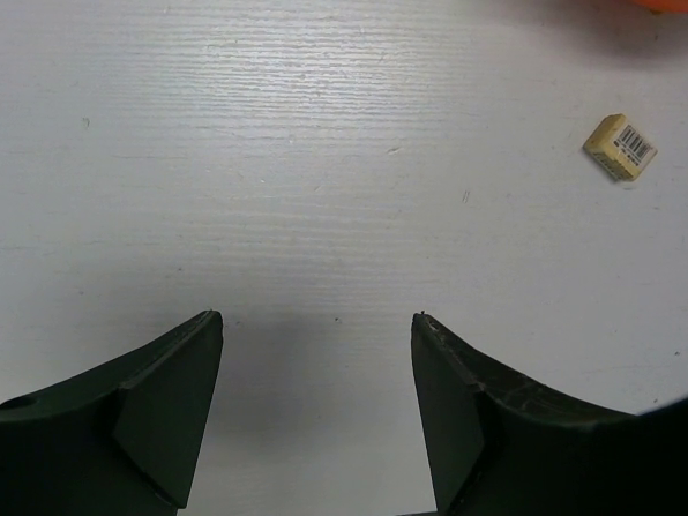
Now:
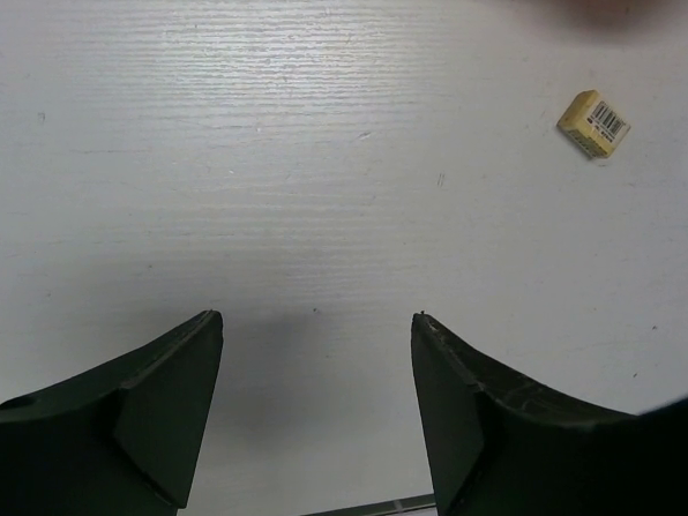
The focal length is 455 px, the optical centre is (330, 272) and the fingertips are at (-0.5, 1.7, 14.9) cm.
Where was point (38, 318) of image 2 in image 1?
[69, 315]
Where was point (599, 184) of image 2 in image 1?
[624, 206]
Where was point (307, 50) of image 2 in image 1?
[341, 67]
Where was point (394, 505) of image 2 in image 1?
out of view
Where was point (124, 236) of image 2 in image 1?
[156, 239]
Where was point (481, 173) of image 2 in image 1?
[506, 192]
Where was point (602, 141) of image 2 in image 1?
[628, 165]
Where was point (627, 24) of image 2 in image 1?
[655, 50]
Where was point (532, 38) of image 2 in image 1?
[561, 62]
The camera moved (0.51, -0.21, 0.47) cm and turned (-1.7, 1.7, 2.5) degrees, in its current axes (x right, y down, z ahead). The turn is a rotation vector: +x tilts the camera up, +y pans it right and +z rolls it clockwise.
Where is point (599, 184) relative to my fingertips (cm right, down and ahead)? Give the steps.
In image 1: (624, 206)
Lens distortion: small
With the camera's turn undone = (624, 206) rotated by (1.7, -1.7, -2.5) degrees = (603, 181)
Parallax in x = 603 − 599 = 4 px, too small to triangulate
Depth ≈ 26.6 cm
Right of the camera ≈ 15.9 cm
Down from the camera ≈ -5.2 cm
Offset = (right, down, depth) − fingertips = (15.9, -5.2, 26.6) − (-0.5, 1.7, 14.9) = (16.4, -6.9, 11.7) cm
Would the fingertips close on that exact spot? no
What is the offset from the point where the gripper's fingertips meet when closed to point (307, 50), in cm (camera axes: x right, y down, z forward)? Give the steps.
In image 1: (341, 67)
Lens distortion: small
With the camera's turn undone = (341, 67) rotated by (1.7, -1.7, -2.5) degrees = (318, 51)
Parallax in x = 318 − 307 = 11 px
Pixels from centre = 318 − 330 = -12 px
Depth = (focal length × move right − pixels from centre × move ahead) ÷ parallax = (455 × 0.51 − (-12) × 0.47) ÷ 11 = (232.05 − (-5.64)) ÷ 11 = 237.69 ÷ 11 = 21.6 cm
Right of the camera = (x − centre x) × depth ÷ focal length = (307 − 330) × 21.6 ÷ 455 = -1.1 cm
Down from the camera = (y − centre y) × depth ÷ focal length = (50 − 272) × 21.6 ÷ 455 = -10.5 cm
Offset = (right, down, depth) − fingertips = (-1.1, -10.5, 21.6) − (-0.5, 1.7, 14.9) = (-0.6, -12.2, 6.7) cm
Would the fingertips close on that exact spot? no
